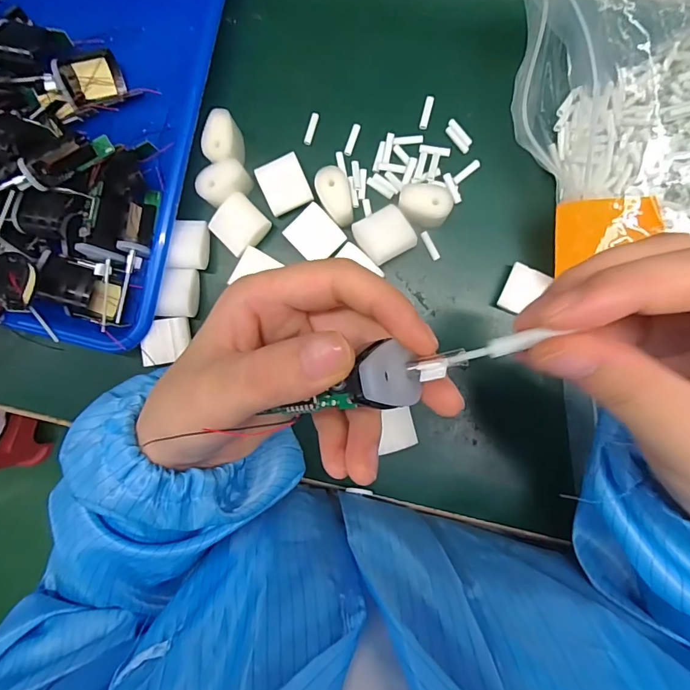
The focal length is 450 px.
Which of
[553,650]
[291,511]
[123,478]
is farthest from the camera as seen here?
[291,511]

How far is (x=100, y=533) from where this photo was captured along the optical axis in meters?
0.212

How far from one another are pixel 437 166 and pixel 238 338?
240 mm

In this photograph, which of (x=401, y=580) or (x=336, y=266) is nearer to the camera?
(x=336, y=266)

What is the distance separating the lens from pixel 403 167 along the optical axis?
33.0 centimetres

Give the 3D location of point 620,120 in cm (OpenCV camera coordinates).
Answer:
(19.5, -15.9, 31.6)

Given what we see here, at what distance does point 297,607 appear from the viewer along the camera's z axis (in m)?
0.195

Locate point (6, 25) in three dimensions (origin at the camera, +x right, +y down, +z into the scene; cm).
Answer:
(-24.6, -23.2, 31.8)

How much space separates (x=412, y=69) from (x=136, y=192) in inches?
8.91

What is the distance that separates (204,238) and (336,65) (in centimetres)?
16.6

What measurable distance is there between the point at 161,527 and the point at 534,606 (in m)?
0.175

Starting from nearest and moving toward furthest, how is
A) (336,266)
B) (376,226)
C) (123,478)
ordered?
1. (336,266)
2. (123,478)
3. (376,226)

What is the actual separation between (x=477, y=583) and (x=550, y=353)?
0.161 meters

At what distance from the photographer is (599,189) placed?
1.038 feet

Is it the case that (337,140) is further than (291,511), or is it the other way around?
(337,140)

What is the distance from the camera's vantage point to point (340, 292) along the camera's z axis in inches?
5.88

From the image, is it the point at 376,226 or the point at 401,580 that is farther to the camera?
the point at 376,226

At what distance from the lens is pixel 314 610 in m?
0.195

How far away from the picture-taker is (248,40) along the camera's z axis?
34.0 centimetres

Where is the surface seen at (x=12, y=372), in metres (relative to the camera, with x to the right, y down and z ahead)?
(-0.338, 0.028, 0.448)

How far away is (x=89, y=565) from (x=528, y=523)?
29.4 centimetres

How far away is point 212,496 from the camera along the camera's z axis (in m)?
0.186

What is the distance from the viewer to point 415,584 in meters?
0.213
